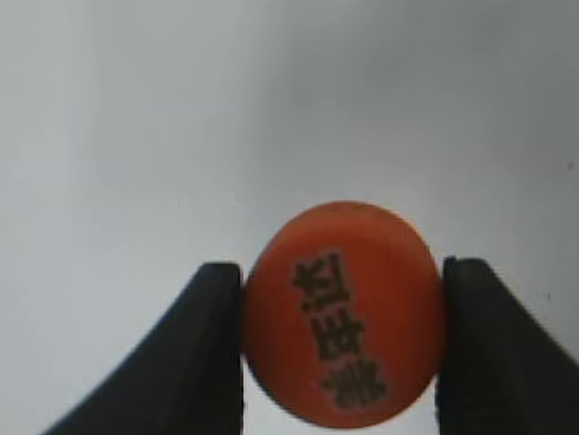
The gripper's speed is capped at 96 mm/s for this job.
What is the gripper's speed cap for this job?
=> The gripper's speed is capped at 96 mm/s.
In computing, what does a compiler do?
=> A compiler translates source code written by people into a lower-level form, such as machine code, that a computer can run.
How far is the spot at column 554, row 314 located from the small orange cap at column 344, row 311?
=> 6.8 centimeters
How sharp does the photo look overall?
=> The photo is soft and somewhat blurry, with little fine detail.
Distance of the spot at column 363, row 106 from the lens?
=> 15.4 centimeters
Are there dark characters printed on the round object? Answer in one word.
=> Yes
How far off is the spot at column 532, row 246 from whoever took this picture?
=> 15.5 centimeters
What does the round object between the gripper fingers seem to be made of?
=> Orange plastic
I need to know which of the spot at column 111, row 407 and the small orange cap at column 344, row 311 is farther from the camera.
=> The small orange cap at column 344, row 311
